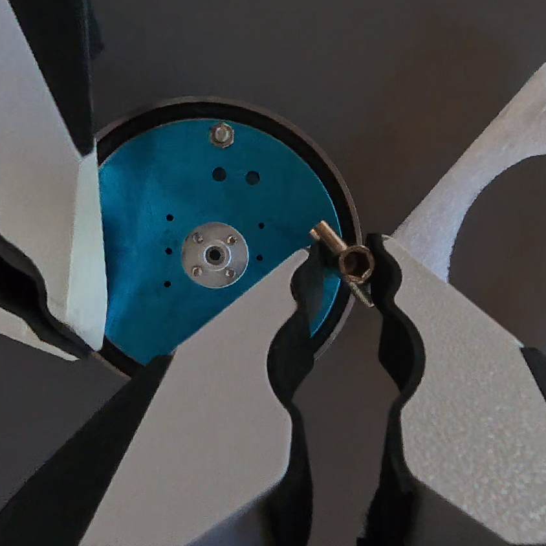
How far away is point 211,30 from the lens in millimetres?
186

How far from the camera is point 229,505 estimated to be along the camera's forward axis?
0.07 metres

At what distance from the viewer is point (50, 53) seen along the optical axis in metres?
0.11

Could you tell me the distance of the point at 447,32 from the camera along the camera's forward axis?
0.632 ft

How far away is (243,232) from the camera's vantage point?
0.17m

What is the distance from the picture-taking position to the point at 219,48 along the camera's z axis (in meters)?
0.19

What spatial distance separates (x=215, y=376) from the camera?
0.09 metres

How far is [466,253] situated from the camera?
0.654 feet
